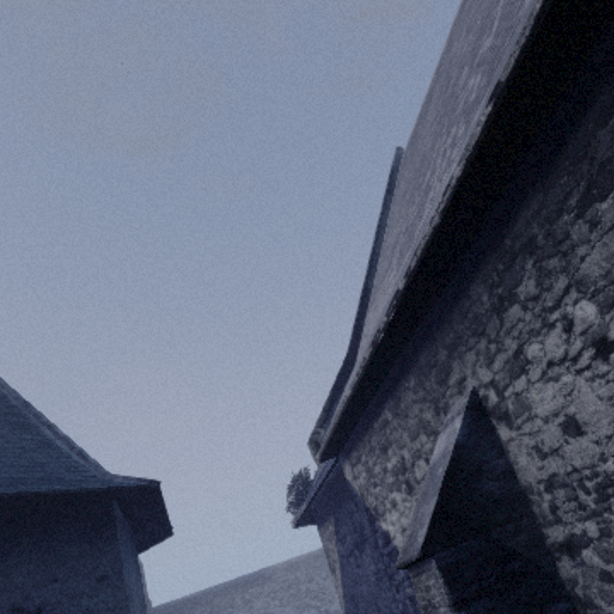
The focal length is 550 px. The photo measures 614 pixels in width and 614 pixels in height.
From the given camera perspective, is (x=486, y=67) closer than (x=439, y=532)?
No

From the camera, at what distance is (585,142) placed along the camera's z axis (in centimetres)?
313

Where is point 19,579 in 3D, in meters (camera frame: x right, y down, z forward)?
(-3.44, 3.39, 7.27)

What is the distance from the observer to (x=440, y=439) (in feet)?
16.4

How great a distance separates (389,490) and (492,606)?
340cm

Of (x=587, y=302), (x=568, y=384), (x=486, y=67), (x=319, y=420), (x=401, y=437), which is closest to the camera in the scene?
(x=587, y=302)

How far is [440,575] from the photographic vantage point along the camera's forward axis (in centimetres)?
383

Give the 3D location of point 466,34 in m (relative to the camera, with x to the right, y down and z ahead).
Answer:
(2.40, -3.95, 7.89)

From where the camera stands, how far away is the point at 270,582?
35.5 m

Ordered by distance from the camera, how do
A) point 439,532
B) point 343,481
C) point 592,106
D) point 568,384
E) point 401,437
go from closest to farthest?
point 592,106 < point 568,384 < point 439,532 < point 401,437 < point 343,481

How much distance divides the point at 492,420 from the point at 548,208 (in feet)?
6.40

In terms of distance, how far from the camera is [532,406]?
3961mm

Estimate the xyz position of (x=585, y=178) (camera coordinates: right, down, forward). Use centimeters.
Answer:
(174, -79, 316)

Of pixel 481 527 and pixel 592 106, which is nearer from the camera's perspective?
pixel 592 106

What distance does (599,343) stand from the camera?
3226 mm

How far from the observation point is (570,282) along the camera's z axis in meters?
3.40

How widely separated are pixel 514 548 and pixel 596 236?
2.50m

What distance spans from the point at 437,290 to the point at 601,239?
2.09 metres

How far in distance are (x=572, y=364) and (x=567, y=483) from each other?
0.94 m

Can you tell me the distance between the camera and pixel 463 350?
4.83 metres

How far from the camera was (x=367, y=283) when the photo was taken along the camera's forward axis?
11030 millimetres

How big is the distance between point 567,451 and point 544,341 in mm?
812
